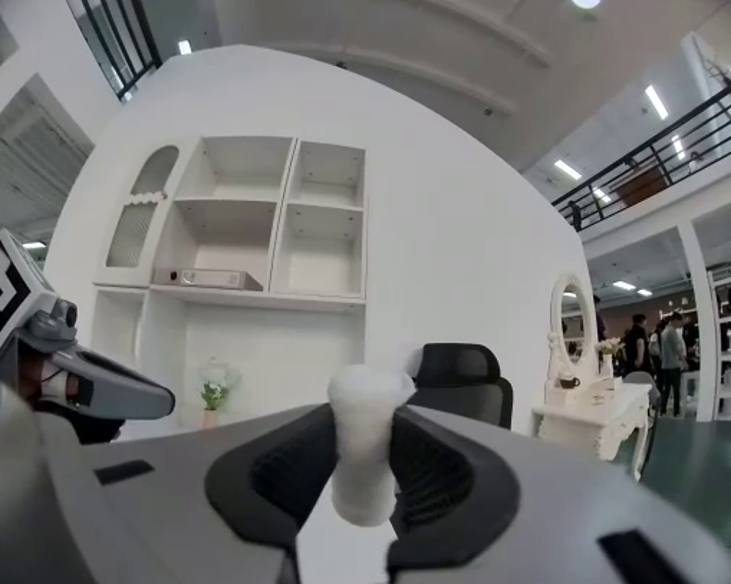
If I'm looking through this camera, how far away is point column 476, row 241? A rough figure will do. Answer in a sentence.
The camera's distance to point column 476, row 241 comes out to 1.12 meters.
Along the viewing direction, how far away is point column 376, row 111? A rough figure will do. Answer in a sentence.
Measured from the camera, point column 376, row 111 is 1.23 meters away.
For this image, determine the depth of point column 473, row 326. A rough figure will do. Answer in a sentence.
In camera coordinates, point column 473, row 326 has a depth of 1.00 meters.
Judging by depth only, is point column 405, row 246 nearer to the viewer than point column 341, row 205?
No.
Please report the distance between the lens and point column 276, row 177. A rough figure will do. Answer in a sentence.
Seen from the camera, point column 276, row 177 lies at a depth of 0.95 meters.
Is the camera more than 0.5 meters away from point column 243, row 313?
Yes.
